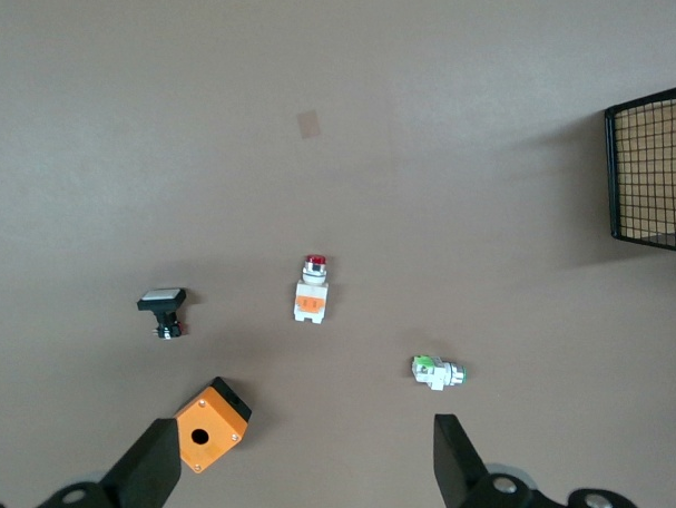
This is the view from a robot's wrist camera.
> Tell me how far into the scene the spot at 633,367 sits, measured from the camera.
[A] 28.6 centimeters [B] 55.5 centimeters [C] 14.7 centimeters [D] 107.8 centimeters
B
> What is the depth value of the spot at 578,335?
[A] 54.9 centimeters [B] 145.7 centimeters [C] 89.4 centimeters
A
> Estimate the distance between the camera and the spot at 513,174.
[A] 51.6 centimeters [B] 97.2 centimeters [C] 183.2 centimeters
A
